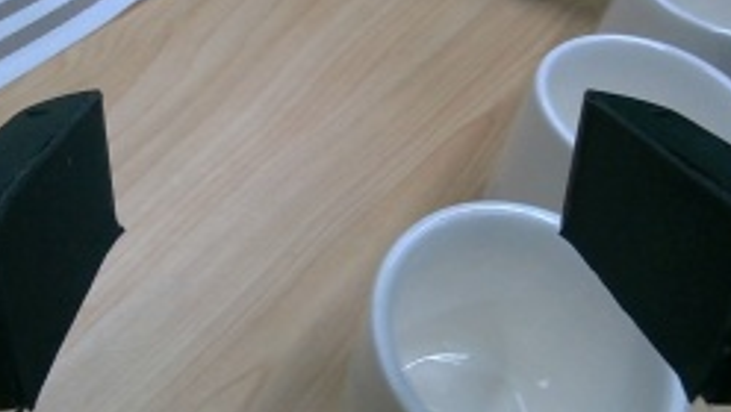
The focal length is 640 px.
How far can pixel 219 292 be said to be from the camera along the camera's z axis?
0.207 meters

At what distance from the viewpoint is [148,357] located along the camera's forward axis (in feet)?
0.627

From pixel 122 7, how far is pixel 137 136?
8.3 centimetres

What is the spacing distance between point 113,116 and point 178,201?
5.1 cm

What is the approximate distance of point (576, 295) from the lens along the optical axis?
0.173 metres

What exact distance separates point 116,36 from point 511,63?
0.180 metres

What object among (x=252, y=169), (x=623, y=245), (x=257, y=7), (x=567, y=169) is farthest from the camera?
(x=257, y=7)

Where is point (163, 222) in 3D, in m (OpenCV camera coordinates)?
(-0.071, 0.006, 0.220)

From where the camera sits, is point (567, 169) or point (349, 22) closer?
point (567, 169)

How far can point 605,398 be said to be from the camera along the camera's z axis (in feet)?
0.564

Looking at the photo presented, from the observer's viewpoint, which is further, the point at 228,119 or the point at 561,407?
the point at 228,119

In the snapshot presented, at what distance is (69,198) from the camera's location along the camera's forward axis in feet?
0.287

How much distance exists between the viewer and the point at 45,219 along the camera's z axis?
0.080 meters

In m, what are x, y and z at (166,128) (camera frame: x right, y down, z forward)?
(-0.079, -0.031, 0.245)

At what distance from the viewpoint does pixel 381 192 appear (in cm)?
24.1

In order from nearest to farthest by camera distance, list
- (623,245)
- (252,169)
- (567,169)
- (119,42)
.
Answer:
(623,245)
(567,169)
(252,169)
(119,42)

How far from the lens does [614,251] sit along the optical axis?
0.333 ft

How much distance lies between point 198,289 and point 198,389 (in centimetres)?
3.3

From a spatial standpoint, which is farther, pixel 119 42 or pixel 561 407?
pixel 119 42

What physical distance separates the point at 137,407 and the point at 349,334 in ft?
0.219

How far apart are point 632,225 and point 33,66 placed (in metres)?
0.248

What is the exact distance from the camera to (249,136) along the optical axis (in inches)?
9.78

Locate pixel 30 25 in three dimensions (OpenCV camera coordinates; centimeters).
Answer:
(-15.1, -8.2, 27.0)
